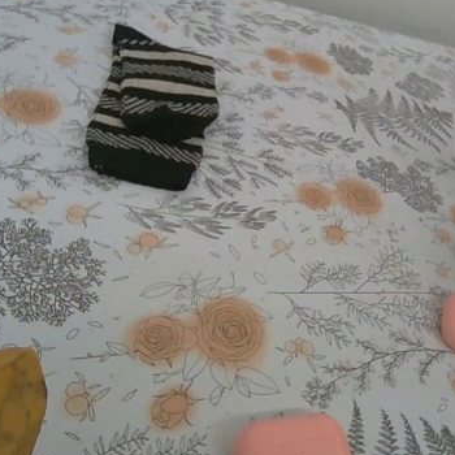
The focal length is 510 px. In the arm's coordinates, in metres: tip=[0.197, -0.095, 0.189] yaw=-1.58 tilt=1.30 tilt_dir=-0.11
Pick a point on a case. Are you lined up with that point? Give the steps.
Case: at (293, 454)
Where the gripper would land if lowered straight down: below the image
Offset right in the image ≈ 0.058 m
Offset up in the image ≈ 0.050 m
Image right, in the arm's axes = (cos(yaw), sin(yaw)) = (cos(-1.58), sin(-1.58)) = (-0.009, -1.000)
Image up, in the arm's axes = (-sin(yaw), cos(yaw)) = (1.000, -0.009)
Move = offset right * image right + offset up * image up = 0.058 * (-0.009, -1.000) + 0.050 * (1.000, -0.009) = (0.049, -0.058) m
Target = tip + move = (0.197, -0.095) + (0.049, -0.058) = (0.246, -0.153) m
Distance to move = sqrt(0.049^2 + (-0.058)^2) = 0.076 m
Lined up (within 0.02 m)? 0.076 >= 0.02, so no
